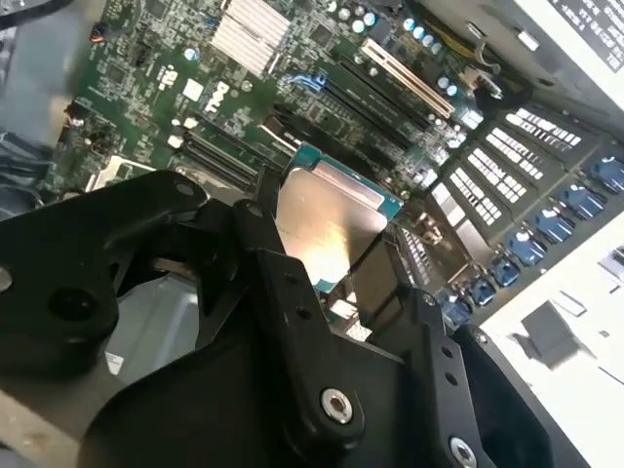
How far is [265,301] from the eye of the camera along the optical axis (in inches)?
3.15

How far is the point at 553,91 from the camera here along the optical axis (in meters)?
0.224

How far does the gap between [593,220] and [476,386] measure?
0.536 feet

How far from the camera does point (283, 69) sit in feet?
0.957

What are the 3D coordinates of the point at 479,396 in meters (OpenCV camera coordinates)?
(0.043, 0.042, 0.099)

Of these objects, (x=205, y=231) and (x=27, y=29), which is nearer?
(x=205, y=231)

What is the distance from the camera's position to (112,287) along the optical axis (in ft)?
0.221

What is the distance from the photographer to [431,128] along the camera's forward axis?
315mm

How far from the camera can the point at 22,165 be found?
0.344m

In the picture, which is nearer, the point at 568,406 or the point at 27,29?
the point at 27,29

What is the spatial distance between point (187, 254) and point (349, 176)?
2.47 inches

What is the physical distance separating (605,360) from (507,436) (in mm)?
562

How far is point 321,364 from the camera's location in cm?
6.8

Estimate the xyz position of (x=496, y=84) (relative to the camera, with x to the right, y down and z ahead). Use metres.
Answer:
(0.130, -0.104, 0.267)

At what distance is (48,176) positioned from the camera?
0.336 meters

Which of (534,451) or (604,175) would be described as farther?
(604,175)

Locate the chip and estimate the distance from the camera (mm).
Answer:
[327,219], 142 mm

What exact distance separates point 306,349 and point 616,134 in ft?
0.745
